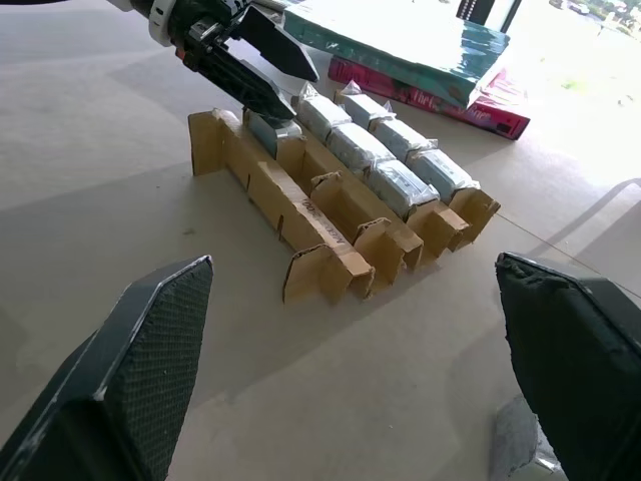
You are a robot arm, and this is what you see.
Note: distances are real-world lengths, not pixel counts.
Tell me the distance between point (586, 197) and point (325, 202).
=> approximately 29.2 cm
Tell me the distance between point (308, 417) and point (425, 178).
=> approximately 18.8 cm
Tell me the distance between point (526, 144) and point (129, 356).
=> approximately 48.8 cm
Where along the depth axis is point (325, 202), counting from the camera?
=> approximately 27.2 cm
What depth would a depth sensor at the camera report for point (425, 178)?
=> approximately 29.7 cm
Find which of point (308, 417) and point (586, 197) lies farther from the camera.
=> point (586, 197)
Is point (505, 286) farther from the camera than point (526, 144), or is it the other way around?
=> point (526, 144)
